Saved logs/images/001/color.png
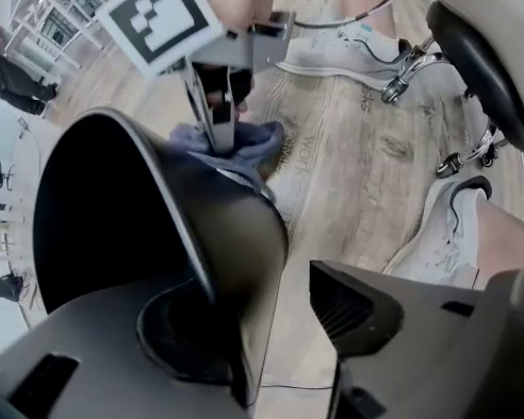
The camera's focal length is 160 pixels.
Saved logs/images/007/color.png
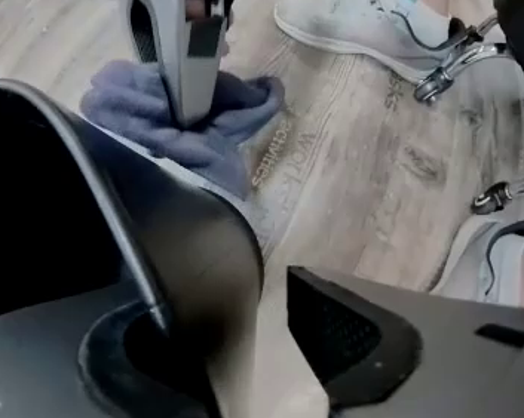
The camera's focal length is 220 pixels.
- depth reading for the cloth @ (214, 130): 0.156 metres.
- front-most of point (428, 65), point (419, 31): Point (419, 31).
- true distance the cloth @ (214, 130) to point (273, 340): 0.271 metres.
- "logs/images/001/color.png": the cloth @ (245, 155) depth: 0.207 metres.
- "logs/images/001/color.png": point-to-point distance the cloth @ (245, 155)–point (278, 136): 0.057 metres.
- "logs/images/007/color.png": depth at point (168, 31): 0.084 metres.
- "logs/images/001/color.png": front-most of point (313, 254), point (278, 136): Point (278, 136).
